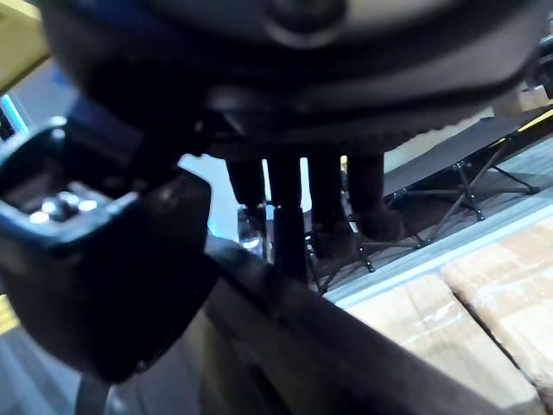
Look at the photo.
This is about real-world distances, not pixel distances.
<question>Distance between point 513,34 and point 371,132 please</question>
<answer>2.9 cm.</answer>
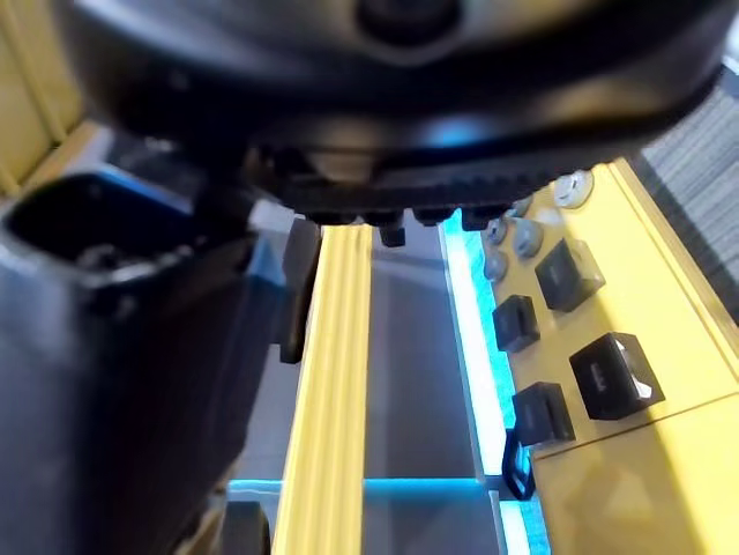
<question>Distance between point 237,389 and point 620,206 please</question>
<answer>73.1 cm.</answer>
